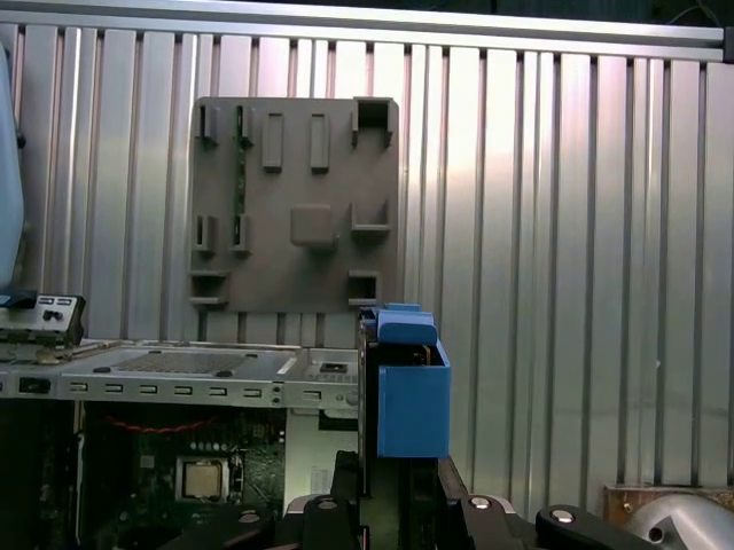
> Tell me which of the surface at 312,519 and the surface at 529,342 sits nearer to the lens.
The surface at 312,519.
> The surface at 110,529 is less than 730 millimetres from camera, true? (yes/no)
Yes.
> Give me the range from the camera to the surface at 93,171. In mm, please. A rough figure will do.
457 millimetres.
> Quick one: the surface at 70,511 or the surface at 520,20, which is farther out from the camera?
The surface at 520,20.
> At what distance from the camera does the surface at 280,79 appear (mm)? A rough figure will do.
465 millimetres.
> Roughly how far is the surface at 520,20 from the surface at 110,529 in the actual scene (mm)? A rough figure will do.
659 millimetres.
